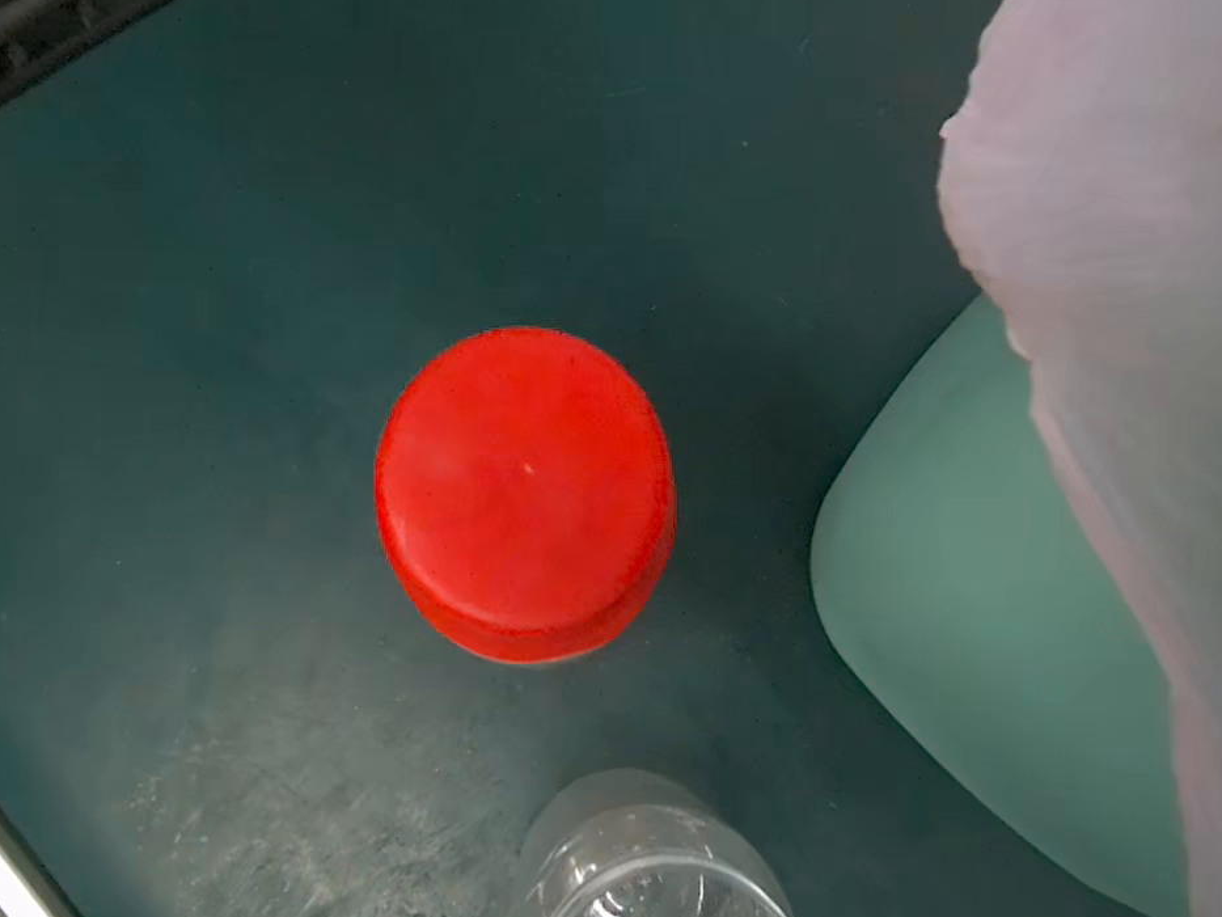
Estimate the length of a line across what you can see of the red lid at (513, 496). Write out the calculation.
Real span ≈ 6.6 cm
Opposite edges: (376, 515), (672, 476)
Apparent span = sqrt((672 - 376)^2 + (515 - 476)^2) = 299 px
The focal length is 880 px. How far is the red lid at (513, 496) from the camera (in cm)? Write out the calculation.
Distance = focal length * real span / apparent span = 880 * 6.6 / 299 = 19.4 cm
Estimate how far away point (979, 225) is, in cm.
13.7
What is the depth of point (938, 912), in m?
0.315
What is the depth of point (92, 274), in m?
0.335
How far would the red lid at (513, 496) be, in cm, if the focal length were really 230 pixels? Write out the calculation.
Distance = focal length * real span / apparent span = 230 * 6.6 / 299 = 5.1 cm
